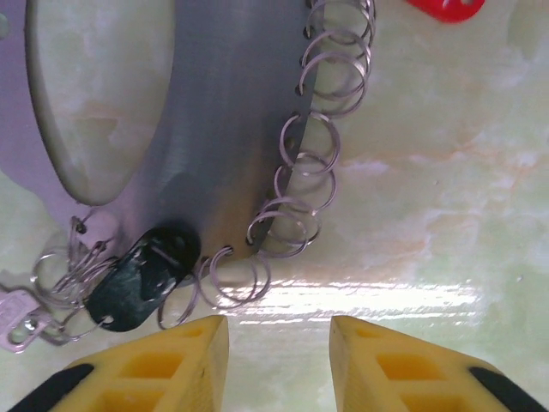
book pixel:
not in this picture
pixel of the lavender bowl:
no lavender bowl in this image
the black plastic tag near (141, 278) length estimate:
4.7cm
